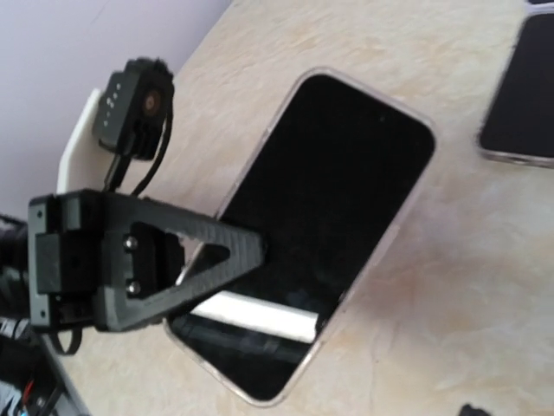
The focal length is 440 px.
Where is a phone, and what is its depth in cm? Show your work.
Pixel: (325, 188)
Endpoints: (215, 376), (383, 95)
Size in pixels = √((383 − 215)² + (376 − 95)²) = 327 px
Real size ≈ 15.0 cm
Depth = focal length × real size / size in pixels = 440 × 15.0 / 327 = 20.2 cm
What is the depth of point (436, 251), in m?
0.291
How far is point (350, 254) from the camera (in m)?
0.187
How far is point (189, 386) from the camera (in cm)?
36.5
